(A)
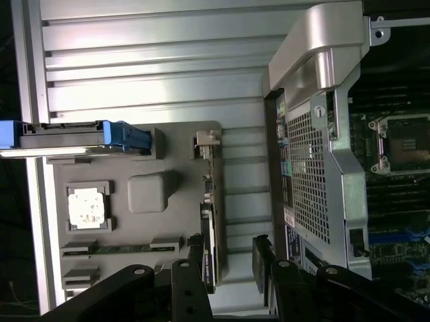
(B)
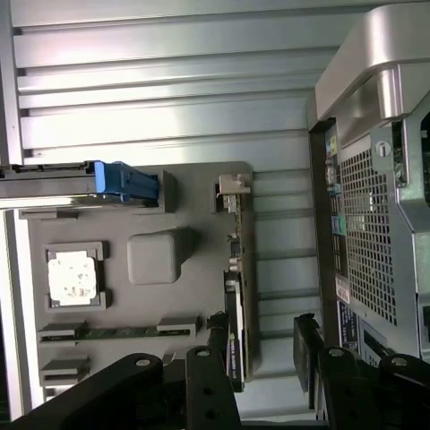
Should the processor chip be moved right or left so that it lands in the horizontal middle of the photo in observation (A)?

right

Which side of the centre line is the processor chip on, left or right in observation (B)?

left

